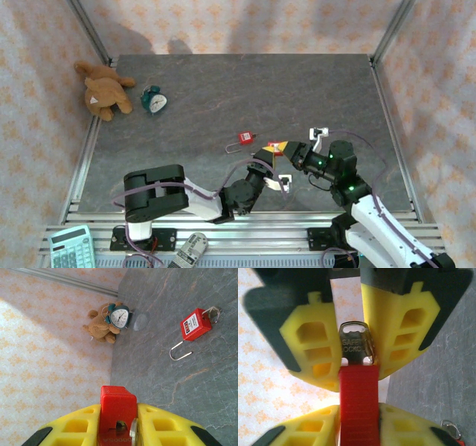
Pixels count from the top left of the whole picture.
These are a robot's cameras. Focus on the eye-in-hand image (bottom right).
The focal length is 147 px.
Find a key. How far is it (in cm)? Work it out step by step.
Pixel: (357, 379)
Opposite edges: (340, 383), (378, 383)
Size in the image = 378 - 340 = 38 px
Actual size ~ 1.9 cm
Depth = focal length * actual size / size in the image = 147 * 1.9 / 38 = 7.4 cm
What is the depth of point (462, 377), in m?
0.236
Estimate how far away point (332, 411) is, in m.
0.080
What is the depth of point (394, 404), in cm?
52.4
